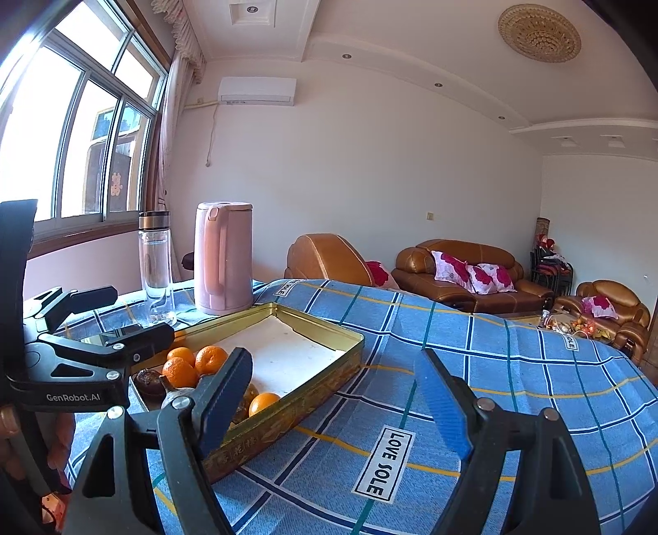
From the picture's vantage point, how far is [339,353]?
1.244ft

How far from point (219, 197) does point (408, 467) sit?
2.601 metres

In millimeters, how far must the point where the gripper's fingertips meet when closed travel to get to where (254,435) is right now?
130

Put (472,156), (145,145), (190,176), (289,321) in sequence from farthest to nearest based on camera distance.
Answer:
(472,156), (190,176), (145,145), (289,321)

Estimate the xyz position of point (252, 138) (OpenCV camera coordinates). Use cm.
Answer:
(-79.5, -144.9, 215.0)

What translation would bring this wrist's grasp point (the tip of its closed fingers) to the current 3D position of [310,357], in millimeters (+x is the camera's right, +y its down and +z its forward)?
(-33, 74, 236)

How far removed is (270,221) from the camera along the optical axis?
7.976ft

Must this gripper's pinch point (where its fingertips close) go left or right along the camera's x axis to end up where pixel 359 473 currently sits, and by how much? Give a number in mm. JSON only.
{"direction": "right", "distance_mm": 24}

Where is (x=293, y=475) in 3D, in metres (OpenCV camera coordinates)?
(-0.034, 0.167, 0.171)

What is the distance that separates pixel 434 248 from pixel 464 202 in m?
0.884

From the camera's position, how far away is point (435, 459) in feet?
0.619

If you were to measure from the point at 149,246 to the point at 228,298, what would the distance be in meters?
0.195

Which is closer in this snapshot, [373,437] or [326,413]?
[373,437]

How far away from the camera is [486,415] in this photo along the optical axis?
69 millimetres

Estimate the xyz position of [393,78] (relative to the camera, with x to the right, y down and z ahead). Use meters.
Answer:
(0.730, -2.431, 2.208)

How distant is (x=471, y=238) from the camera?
9.738ft

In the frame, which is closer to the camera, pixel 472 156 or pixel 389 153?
pixel 389 153

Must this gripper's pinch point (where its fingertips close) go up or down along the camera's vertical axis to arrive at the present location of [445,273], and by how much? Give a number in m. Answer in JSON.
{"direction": "up", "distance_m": 0.128}

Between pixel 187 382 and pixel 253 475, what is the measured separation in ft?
0.399

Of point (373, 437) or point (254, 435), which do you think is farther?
point (373, 437)

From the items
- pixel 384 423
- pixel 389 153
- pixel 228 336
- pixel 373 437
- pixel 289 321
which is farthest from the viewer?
pixel 389 153

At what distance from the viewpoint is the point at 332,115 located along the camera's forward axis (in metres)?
2.243

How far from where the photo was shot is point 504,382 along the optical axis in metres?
0.295

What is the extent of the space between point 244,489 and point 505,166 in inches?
166.77

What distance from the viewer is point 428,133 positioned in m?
2.498

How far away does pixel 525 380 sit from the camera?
28.5 centimetres

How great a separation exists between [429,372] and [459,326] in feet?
1.138
